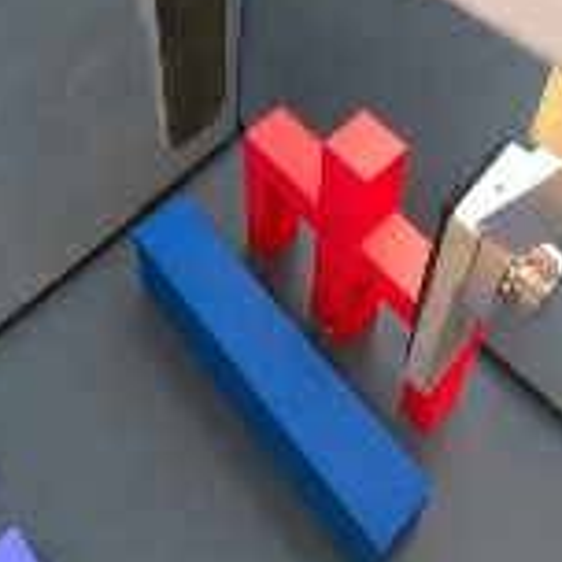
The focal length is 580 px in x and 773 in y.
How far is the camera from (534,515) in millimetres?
305

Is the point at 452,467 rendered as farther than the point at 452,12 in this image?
No

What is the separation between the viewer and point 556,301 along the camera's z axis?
13.17 inches

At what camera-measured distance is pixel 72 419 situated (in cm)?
32.5

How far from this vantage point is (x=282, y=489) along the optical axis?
0.308 m

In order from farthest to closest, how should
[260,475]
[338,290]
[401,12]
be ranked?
[401,12] → [338,290] → [260,475]

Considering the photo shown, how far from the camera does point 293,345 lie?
31.0 cm

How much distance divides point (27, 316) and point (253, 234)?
0.493 feet

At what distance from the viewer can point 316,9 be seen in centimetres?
42.2

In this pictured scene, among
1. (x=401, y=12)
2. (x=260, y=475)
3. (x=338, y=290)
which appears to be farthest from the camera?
(x=401, y=12)

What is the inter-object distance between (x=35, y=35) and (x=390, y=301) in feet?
0.819

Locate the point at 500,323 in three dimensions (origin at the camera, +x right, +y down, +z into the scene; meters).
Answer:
(0.131, 0.019, 0.349)

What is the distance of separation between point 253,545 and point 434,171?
207 mm

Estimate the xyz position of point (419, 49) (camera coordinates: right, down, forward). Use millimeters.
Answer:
(89, -111, 383)

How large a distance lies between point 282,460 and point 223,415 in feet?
0.145

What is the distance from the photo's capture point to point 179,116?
0.579ft

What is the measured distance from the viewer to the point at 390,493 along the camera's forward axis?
0.882 ft

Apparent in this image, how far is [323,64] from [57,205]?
7.68 inches

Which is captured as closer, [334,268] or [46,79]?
[334,268]

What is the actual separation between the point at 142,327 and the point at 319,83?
7.06 inches

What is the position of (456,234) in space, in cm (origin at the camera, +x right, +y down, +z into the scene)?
(3.4, -0.7, 11.6)

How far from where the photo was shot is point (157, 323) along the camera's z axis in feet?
1.186
